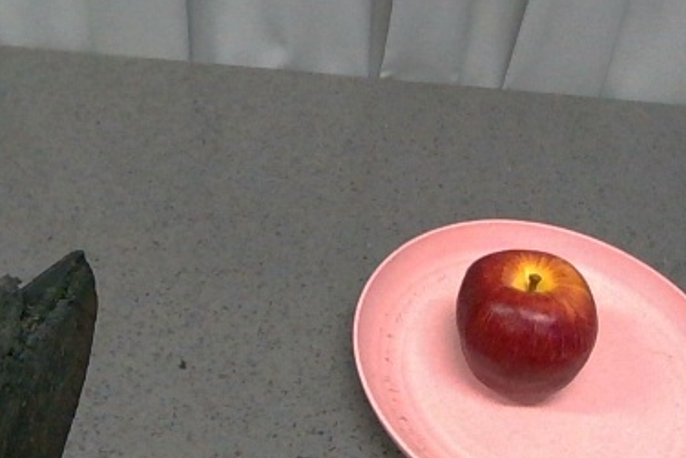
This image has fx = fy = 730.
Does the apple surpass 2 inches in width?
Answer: yes
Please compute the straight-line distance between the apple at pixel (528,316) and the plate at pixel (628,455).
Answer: 4 inches
